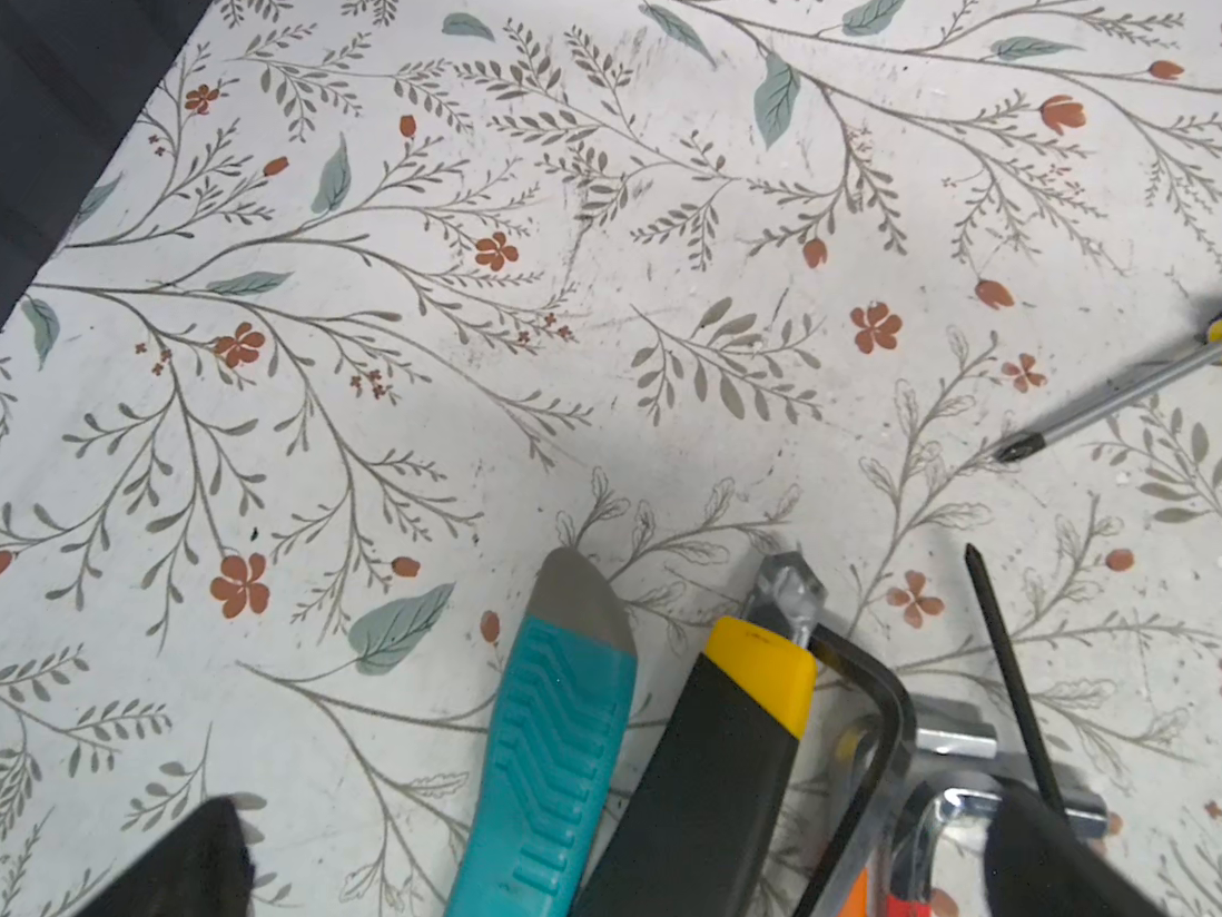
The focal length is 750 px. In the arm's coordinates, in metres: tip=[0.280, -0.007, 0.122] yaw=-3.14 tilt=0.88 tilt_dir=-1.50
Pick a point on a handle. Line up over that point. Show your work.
Handle: pixel (562, 704)
Spot straight below the gripper: (637, 806)
Offset right in the picture ≈ -0.018 m
Offset up in the picture ≈ 0.022 m
Picture right, in the arm's axes = (cos(yaw), sin(yaw)) = (cos(-3.14), sin(-3.14)) = (-1.000, -0.002)
Picture up, in the arm's axes = (-sin(yaw), cos(yaw)) = (0.002, -1.000)
Move = offset right × picture right + offset up × picture up = -0.018 × (-1.000, -0.002) + 0.022 × (0.002, -1.000) = (0.018, -0.022) m
New position = tip + move = (0.280, -0.007) + (0.018, -0.022) = (0.298, -0.029) m
Length of the move = √(0.018² + (-0.022)²) = 0.028 m
Already lined up (within 0.02 m)? 0.028 ≥ 0.02, so no
